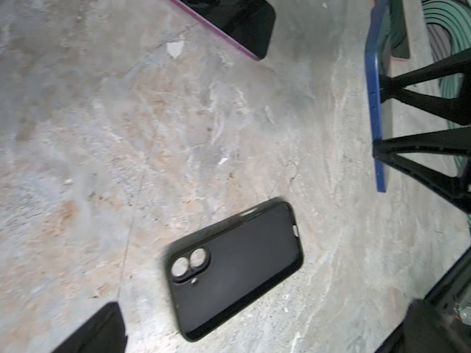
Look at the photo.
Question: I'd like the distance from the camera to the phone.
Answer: 21.2 cm

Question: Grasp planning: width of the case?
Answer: 8.4 cm

